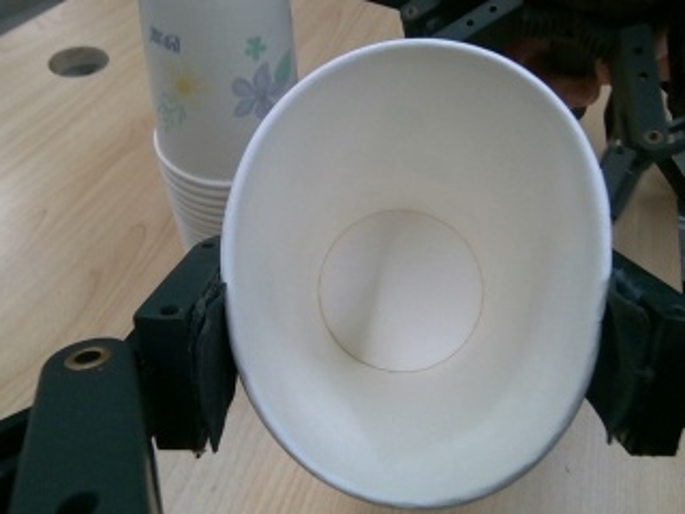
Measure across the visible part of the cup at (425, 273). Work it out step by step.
Actual size ≈ 6.9 cm
Opposite edges: (223, 273), (609, 273)
Size in pixels = 609 - 223 = 386 px
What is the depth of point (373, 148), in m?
0.109
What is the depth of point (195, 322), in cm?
7.2
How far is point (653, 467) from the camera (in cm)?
24.0
